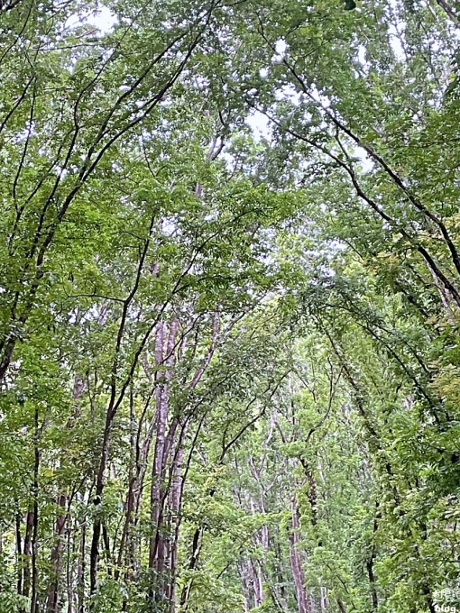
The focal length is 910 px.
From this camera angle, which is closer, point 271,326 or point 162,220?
point 162,220

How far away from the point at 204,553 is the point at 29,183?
26702 millimetres

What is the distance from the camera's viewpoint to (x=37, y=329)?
15139 millimetres

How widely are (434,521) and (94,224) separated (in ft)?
32.7

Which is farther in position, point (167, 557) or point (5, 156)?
point (167, 557)

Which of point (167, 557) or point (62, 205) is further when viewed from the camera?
point (167, 557)

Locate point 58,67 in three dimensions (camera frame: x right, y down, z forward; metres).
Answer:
(-2.98, -4.12, 16.10)

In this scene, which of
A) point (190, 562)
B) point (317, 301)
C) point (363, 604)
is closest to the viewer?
point (317, 301)

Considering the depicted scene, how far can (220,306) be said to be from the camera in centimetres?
2195

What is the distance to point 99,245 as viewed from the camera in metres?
16.5

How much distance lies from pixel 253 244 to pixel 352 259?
14.7ft

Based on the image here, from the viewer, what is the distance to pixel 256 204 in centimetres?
1840

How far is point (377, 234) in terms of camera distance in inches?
736

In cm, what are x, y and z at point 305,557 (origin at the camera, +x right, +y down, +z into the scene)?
(359, 1192, 4260)

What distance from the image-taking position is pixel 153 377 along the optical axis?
22796 millimetres

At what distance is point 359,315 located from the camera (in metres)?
21.9

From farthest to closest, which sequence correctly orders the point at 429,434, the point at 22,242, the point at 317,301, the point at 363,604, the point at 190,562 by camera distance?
the point at 363,604 > the point at 190,562 > the point at 317,301 > the point at 429,434 > the point at 22,242

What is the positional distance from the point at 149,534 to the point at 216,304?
5.69 m

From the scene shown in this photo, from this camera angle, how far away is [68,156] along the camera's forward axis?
14724 millimetres

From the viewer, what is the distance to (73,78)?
15.2 metres

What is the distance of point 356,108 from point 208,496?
14.5 metres

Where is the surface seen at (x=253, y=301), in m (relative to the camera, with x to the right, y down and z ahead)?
(0.56, -0.11, 22.48)

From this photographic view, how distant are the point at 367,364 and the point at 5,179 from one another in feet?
43.2
